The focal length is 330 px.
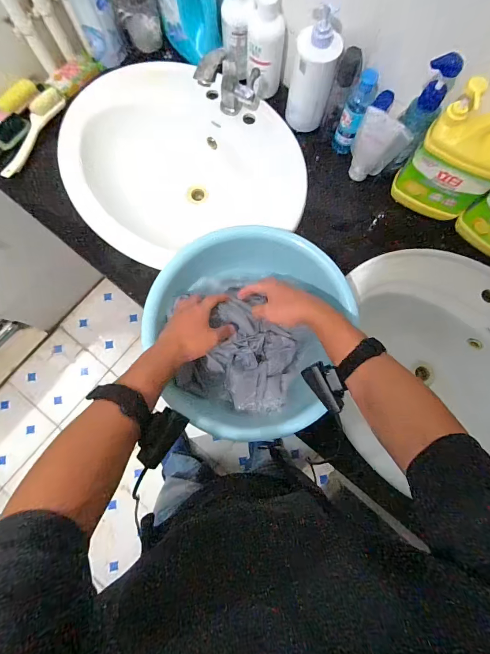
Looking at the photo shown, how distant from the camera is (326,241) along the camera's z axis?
0.84 m

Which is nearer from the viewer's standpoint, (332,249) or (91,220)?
(91,220)

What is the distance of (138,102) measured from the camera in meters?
0.71

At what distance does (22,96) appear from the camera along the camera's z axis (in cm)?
69.7

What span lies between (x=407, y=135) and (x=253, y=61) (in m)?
0.34

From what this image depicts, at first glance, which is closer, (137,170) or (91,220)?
(91,220)

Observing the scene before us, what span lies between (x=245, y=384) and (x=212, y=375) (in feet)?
0.19

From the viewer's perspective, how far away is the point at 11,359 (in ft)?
4.46

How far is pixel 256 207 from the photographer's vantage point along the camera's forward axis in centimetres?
84.1

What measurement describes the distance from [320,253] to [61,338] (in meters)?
1.24

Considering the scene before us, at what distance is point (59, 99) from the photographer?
70.3 centimetres

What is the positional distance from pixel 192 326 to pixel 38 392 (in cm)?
121.0

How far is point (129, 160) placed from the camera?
763 millimetres

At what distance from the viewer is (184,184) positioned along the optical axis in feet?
2.71

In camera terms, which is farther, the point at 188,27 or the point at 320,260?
the point at 188,27

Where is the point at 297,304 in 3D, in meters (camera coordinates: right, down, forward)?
(0.078, -0.033, 0.487)

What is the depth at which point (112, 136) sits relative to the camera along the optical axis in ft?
2.38

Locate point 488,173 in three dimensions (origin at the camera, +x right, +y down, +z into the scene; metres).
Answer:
(0.414, -0.261, 0.545)

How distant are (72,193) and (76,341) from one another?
86.5 centimetres

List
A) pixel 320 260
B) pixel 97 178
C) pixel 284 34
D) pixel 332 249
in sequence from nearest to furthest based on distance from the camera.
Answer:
pixel 320 260 → pixel 284 34 → pixel 97 178 → pixel 332 249

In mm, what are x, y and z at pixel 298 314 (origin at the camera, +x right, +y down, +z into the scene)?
(80, -18, 483)

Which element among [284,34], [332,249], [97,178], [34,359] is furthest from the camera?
[34,359]

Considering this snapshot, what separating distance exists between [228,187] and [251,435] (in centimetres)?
62.7
